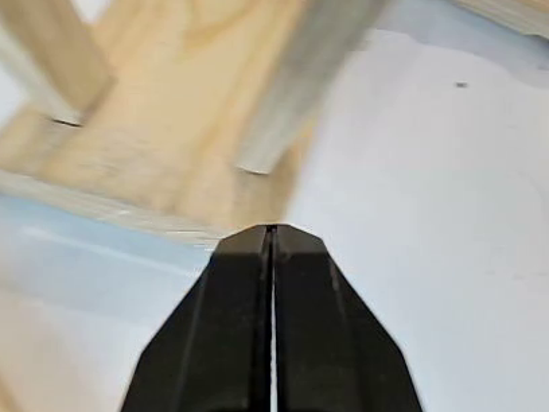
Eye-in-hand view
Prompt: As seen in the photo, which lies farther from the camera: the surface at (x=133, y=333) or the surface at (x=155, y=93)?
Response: the surface at (x=155, y=93)

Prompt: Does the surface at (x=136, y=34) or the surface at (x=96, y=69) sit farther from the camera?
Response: the surface at (x=136, y=34)

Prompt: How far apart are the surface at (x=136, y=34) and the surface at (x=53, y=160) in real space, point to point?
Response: 9 centimeters

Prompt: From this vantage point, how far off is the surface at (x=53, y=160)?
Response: 18 centimeters

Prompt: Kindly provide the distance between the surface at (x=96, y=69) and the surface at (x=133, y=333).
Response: 12 centimeters

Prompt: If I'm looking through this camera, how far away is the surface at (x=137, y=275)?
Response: 18 centimeters

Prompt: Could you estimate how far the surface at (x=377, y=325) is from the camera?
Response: 7 centimeters

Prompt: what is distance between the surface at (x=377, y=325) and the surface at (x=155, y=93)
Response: 18 centimeters

